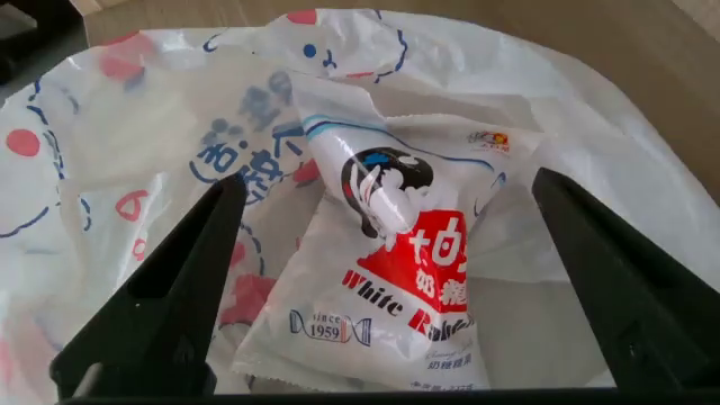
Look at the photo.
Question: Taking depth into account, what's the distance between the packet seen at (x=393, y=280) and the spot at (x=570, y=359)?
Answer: They're about 4.3 inches apart.

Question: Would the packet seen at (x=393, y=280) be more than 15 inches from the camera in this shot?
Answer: nope

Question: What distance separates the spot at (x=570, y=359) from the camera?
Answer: It's 7.7 inches away.

